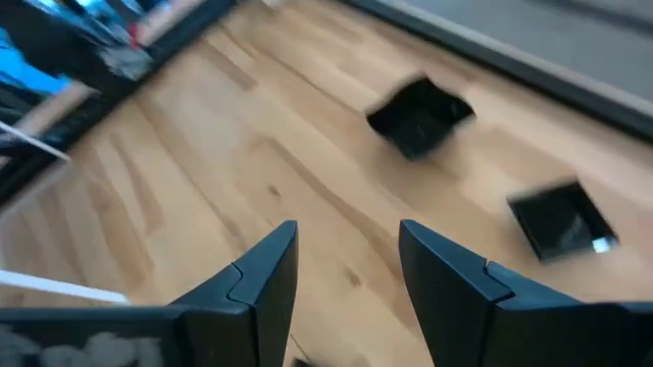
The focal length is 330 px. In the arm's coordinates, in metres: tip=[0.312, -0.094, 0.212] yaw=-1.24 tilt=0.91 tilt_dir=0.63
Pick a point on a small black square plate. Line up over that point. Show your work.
Small black square plate: at (565, 227)
Where the gripper would land: (425, 313)
Error right in the picture ≈ 0.126 m
Error up in the picture ≈ 0.063 m
Picture right, in the arm's axes = (cos(yaw), sin(yaw)) = (cos(-1.24), sin(-1.24)) = (0.325, -0.946)
Picture up, in the arm's axes = (-sin(yaw), cos(yaw)) = (0.946, 0.325)
Move = error right × picture right + error up × picture up = 0.126 × (0.325, -0.946) + 0.063 × (0.946, 0.325) = (0.101, -0.099) m
New position = tip + move = (0.312, -0.094) + (0.101, -0.099) = (0.413, -0.193) m
Distance to move = √(0.101² + (-0.099)²) = 0.141 m
Already lined up (within 0.02 m)? 0.141 ≥ 0.02, so no
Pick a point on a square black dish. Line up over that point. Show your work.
Square black dish: at (415, 120)
Where the gripper would land: (425, 313)
Error right in the picture ≈ 0.017 m (measured in the arm's xy plane; from this camera angle, the point appears left of the landing spot)
Error up in the picture ≈ 0.208 m
Picture right, in the arm's axes = (cos(yaw), sin(yaw)) = (cos(-1.24), sin(-1.24)) = (0.325, -0.946)
Picture up, in the arm's axes = (-sin(yaw), cos(yaw)) = (0.946, 0.325)
Move = error right × picture right + error up × picture up = 0.017 × (0.325, -0.946) + 0.208 × (0.946, 0.325) = (0.202, 0.052) m
New position = tip + move = (0.312, -0.094) + (0.202, 0.052) = (0.514, -0.042) m
Distance to move = √(0.202² + 0.052²) = 0.209 m
Already lined up (within 0.02 m)? 0.209 ≥ 0.02, so no
